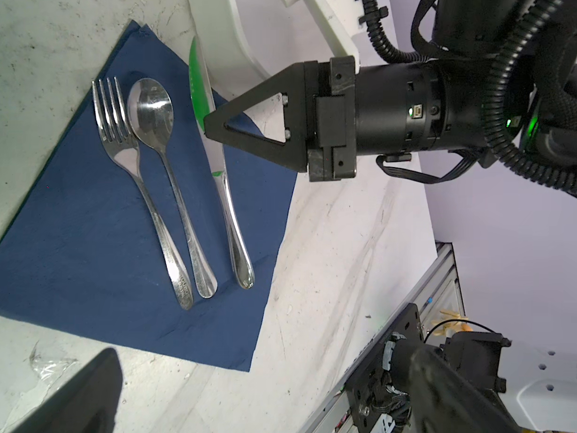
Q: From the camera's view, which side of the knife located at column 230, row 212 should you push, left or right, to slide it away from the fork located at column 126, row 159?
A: left
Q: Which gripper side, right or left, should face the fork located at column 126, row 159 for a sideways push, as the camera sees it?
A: left
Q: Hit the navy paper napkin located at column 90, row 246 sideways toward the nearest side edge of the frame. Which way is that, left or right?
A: left
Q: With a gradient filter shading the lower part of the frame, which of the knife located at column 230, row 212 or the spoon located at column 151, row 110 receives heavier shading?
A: the knife
